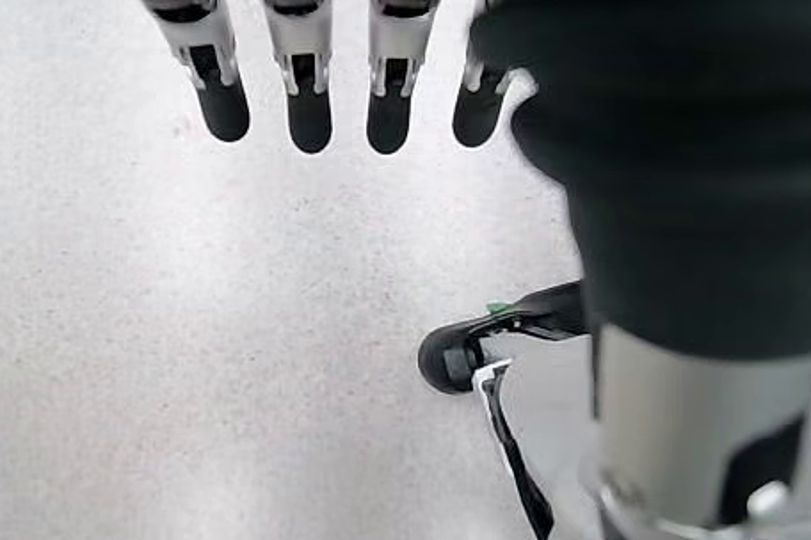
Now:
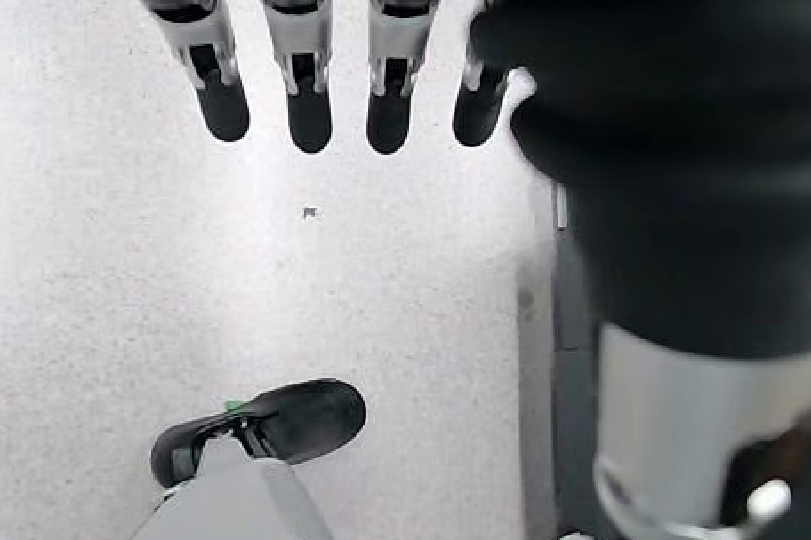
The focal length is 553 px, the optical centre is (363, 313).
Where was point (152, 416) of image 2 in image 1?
[412, 326]
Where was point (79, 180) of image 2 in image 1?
hidden
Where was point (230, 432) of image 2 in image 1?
[504, 330]
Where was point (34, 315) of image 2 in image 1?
[290, 242]
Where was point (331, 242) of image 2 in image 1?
hidden
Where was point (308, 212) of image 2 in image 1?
hidden
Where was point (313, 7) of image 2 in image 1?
on the gripper
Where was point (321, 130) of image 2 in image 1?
on the gripper
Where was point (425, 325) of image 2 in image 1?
hidden
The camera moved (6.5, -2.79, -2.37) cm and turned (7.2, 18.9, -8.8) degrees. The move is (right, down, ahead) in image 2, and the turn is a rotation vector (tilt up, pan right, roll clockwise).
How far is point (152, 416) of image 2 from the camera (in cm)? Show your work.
Match in image 1: (412, 326)
Lens distortion: small
Without the rotation = (412, 326) rotated by (-7.2, -18.9, 8.8) degrees = (219, 391)
Disparity in x = 219 − 152 = 67 px
Pixels from centre = 219 − 363 = -144 px
Depth = (focal length × move right − pixels from centre × move ahead) / disparity = (553 × 6.5 − (-144) × (-2.37)) / 67 = (3594.5 − 341.28) / 67 = 3253.22 / 67 = 48.6 cm
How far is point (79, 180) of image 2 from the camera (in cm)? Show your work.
Match in image 1: hidden, so can't triangulate
Depth by eye ≈ 51.2 cm
